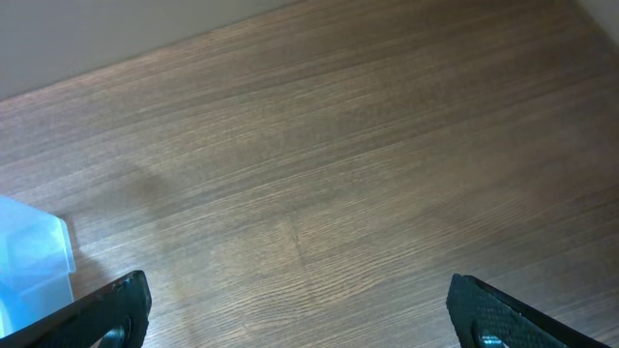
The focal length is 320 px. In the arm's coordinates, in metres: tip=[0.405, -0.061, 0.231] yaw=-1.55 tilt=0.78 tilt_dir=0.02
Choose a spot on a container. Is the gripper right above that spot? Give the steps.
Container: at (37, 264)
Where the gripper would land: (307, 287)
Error right in the image ~ -0.242 m
Error up in the image ~ 0.017 m
Image right, in the arm's axes = (cos(yaw), sin(yaw)) = (cos(-1.55), sin(-1.55)) = (0.021, -1.000)
Image up, in the arm's axes = (-sin(yaw), cos(yaw)) = (1.000, 0.021)
Move = error right * image right + error up * image up = -0.242 * (0.021, -1.000) + 0.017 * (1.000, 0.021) = (0.012, 0.242) m
Goal = tip + move = (0.405, -0.061) + (0.012, 0.242) = (0.417, 0.181) m
Distance to move = sqrt(0.012**2 + 0.242**2) = 0.242 m
Lined up (within 0.02 m)? 0.242 >= 0.02, so no
